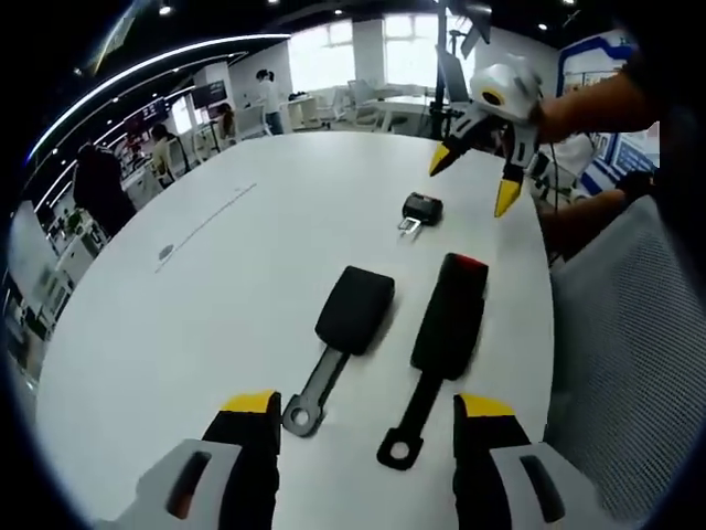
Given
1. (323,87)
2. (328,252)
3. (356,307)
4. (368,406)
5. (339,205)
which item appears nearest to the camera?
(368,406)

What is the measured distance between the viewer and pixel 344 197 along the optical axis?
0.367 metres

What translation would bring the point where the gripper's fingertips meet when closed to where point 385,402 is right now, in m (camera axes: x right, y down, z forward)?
(0.015, 0.040, 0.055)

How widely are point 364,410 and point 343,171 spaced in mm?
422

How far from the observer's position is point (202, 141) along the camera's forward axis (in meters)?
2.172

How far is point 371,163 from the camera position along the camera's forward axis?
1.507 ft

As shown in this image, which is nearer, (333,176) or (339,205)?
(339,205)

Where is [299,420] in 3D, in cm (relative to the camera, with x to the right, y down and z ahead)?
(-5.2, 11.3, 16.1)

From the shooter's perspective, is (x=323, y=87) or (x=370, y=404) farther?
(x=323, y=87)

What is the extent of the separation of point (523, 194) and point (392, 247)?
0.351m

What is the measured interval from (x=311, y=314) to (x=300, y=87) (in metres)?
4.695

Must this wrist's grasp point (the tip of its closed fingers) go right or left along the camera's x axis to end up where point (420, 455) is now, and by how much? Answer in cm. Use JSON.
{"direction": "right", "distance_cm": 4.1}

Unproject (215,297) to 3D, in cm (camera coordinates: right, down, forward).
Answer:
(-17.9, 2.0, 24.4)

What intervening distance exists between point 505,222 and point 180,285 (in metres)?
0.503

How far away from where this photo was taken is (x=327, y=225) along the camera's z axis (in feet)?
1.039

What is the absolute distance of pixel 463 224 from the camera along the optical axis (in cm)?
31.2

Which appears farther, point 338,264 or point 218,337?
point 338,264

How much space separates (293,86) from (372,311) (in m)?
4.816

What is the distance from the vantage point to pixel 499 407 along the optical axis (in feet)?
0.263

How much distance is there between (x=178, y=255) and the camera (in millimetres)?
302

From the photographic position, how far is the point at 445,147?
25.2cm

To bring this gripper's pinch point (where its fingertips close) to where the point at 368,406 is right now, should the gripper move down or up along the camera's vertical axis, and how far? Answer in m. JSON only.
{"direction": "down", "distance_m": 0.042}

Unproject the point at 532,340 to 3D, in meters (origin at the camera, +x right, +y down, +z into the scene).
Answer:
(0.177, 0.062, 0.193)

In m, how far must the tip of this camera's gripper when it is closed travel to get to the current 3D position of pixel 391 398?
0.071

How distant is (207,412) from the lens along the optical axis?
6.23 inches

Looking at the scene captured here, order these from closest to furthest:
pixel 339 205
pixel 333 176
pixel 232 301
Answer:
pixel 232 301 → pixel 339 205 → pixel 333 176

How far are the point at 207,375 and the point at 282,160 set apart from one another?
0.524m
